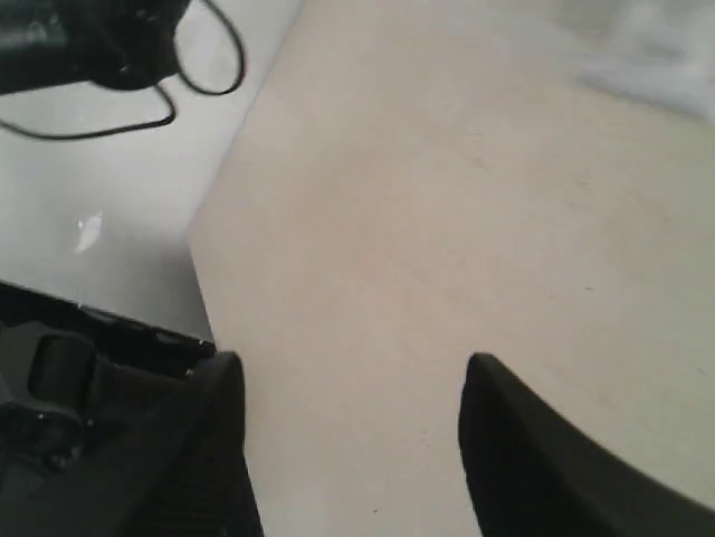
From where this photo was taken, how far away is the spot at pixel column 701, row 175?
10.0 in from the camera.
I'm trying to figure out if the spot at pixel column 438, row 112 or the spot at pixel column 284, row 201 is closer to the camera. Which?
It looks like the spot at pixel column 438, row 112 is nearer.
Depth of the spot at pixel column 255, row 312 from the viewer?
Looks like 23.0 in.
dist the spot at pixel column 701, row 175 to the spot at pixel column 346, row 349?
They're about 10.3 in apart.
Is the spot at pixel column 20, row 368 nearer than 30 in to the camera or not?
Yes.
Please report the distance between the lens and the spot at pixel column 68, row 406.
Somewhere near 17.6 in.
